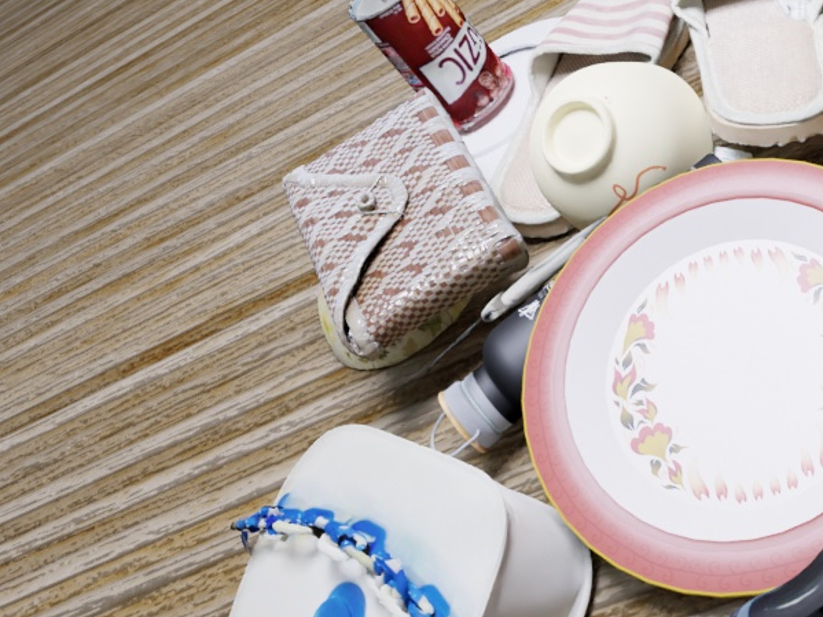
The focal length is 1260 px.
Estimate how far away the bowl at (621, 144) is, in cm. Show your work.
Edges: (534, 177), (695, 91)
Real size across the view ≈ 11.2 cm
Apparent size = √((695 - 534)² + (177 - 91)²) = 183 px
Depth = focal length × real size / apparent size = 1260 × 11.2 / 183 = 77.1 cm
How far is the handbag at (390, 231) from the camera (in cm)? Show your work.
Edges: (331, 345), (518, 230)
Real size across the view ≈ 14.2 cm
Apparent size = √((518 - 331)² + (345 - 230)²) = 220 px
Depth = focal length × real size / apparent size = 1260 × 14.2 / 220 = 81.3 cm
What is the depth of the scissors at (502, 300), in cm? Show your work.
Edges: (416, 374), (605, 218)
Real size across the view ≈ 14.5 cm
Apparent size = √((605 - 416)² + (374 - 218)²) = 245 px
Depth = focal length × real size / apparent size = 1260 × 14.5 / 245 = 74.6 cm
